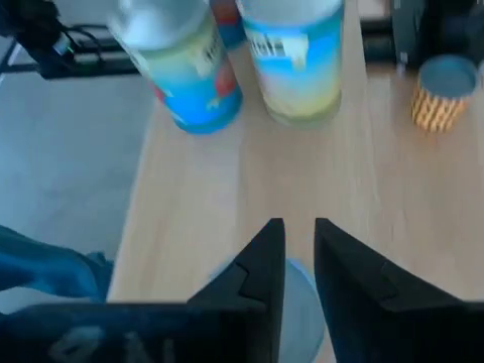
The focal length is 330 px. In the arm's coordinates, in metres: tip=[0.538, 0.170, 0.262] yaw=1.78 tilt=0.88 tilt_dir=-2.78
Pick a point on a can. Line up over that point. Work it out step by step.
Can: at (292, 26)
Going straight down, the gripper lands at: (323, 317)
Gap right in the picture ≈ -0.001 m
Gap up in the picture ≈ 0.132 m
Picture right, in the arm's axes = (cos(yaw), sin(yaw)) = (cos(1.78), sin(1.78)) = (-0.208, 0.978)
Picture up, in the arm's axes = (-sin(yaw), cos(yaw)) = (-0.978, -0.208)
Move = gap right × picture right + gap up × picture up = -0.001 × (-0.208, 0.978) + 0.132 × (-0.978, -0.208) = (-0.129, -0.028) m
Target = tip + move = (0.538, 0.170) + (-0.129, -0.028) = (0.409, 0.142) m
Distance to move = √((-0.129)² + (-0.028)²) = 0.132 m
Lined up before moving (within 0.02 m)? 0.132 ≥ 0.02, so no
